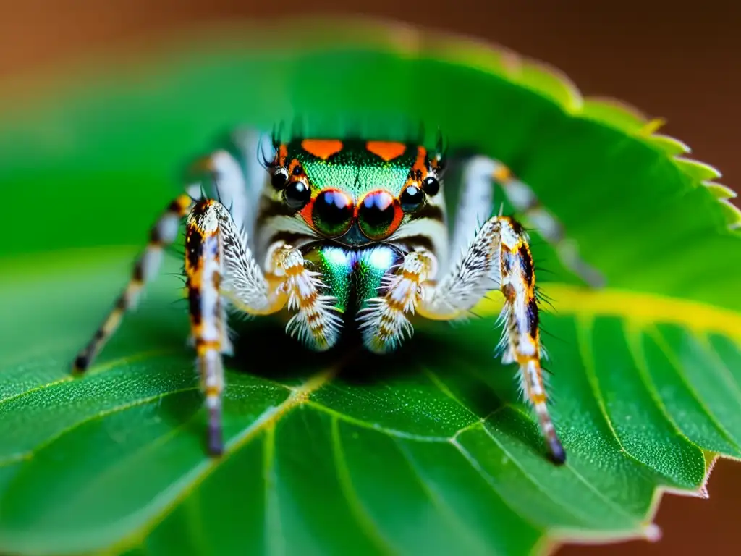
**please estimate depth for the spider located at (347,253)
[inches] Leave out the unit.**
1.0

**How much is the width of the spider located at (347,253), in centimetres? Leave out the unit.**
1.0

